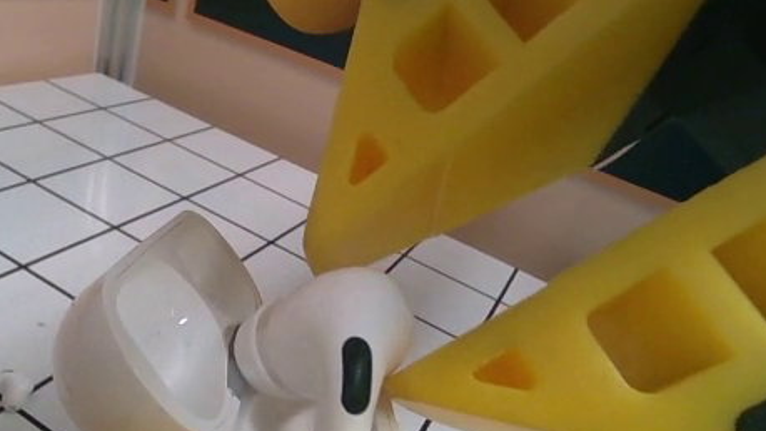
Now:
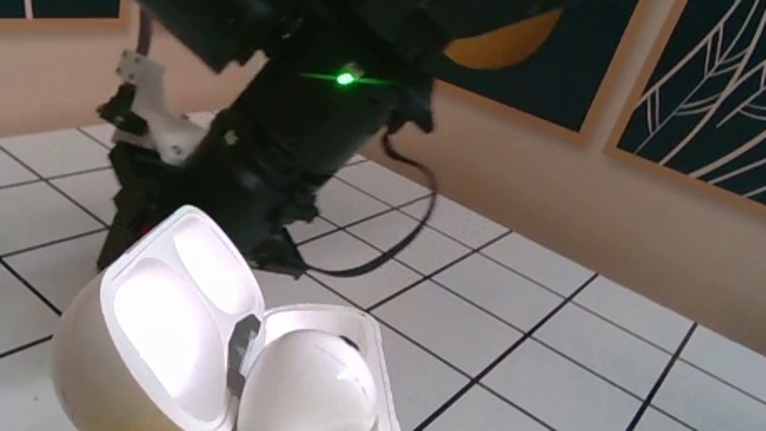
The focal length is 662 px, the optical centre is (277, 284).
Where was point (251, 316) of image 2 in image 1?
moved
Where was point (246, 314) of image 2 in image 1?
moved
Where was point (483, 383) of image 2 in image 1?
hidden
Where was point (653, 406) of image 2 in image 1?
hidden
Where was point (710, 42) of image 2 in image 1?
hidden
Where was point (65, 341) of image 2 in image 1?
on the gripper
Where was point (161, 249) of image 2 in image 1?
moved
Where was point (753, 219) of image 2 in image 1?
hidden
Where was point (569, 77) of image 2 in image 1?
hidden
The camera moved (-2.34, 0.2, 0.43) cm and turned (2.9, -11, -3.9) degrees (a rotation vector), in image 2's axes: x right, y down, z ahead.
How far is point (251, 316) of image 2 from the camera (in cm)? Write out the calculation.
Match in image 1: it moved, so can't triangulate
Depth by eye ≈ 9.3 cm
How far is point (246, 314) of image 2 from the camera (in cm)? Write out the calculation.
Match in image 1: it moved, so can't triangulate
Depth by eye ≈ 9.4 cm
